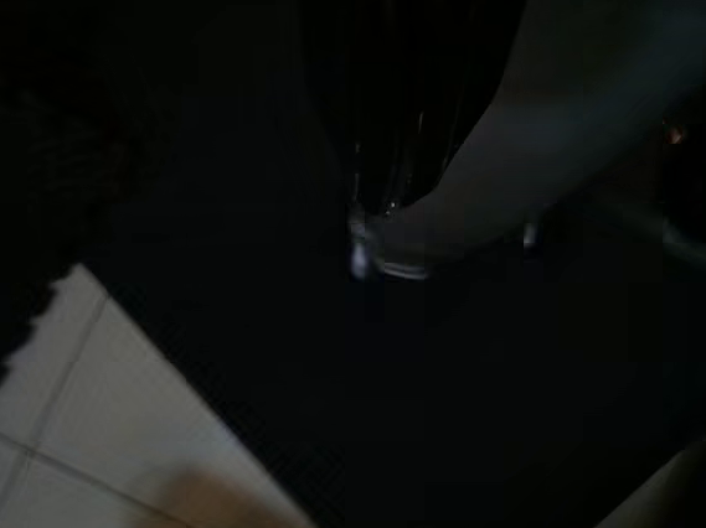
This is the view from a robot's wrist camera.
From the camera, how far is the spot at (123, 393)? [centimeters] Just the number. 58.6
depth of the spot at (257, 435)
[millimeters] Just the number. 596
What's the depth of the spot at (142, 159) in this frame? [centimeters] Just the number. 57.2
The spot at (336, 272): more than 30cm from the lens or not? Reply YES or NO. YES
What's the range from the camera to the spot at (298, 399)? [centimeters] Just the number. 59.7
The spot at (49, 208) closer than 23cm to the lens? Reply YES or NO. NO
